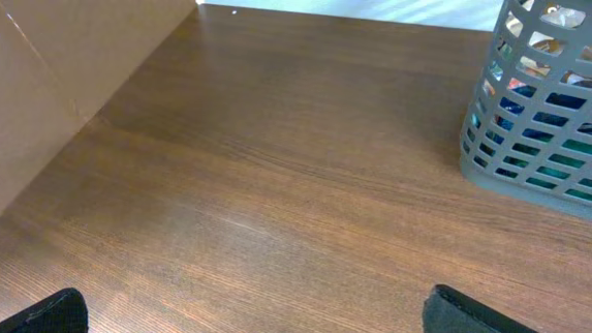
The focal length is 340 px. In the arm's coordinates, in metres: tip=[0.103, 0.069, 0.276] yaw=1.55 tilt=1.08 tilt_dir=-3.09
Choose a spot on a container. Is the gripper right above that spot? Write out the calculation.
Container: pixel (535, 124)
Where the gripper would land: below the image
Offset right in the image ≈ 0.240 m
Offset up in the image ≈ 0.205 m
Image right, in the arm's axes = (cos(yaw), sin(yaw)) = (cos(1.55), sin(1.55)) = (0.021, 1.000)
Image up, in the arm's axes = (-sin(yaw), cos(yaw)) = (-1.000, 0.021)
Move = offset right × image right + offset up × image up = 0.240 × (0.021, 1.000) + 0.205 × (-1.000, 0.021) = (-0.200, 0.244) m
Goal = tip + move = (0.103, 0.069) + (-0.200, 0.244) = (-0.097, 0.313) m
Distance to move = √((-0.200)² + 0.244²) = 0.315 m
Lined up (within 0.02 m)? 0.315 ≥ 0.02, so no
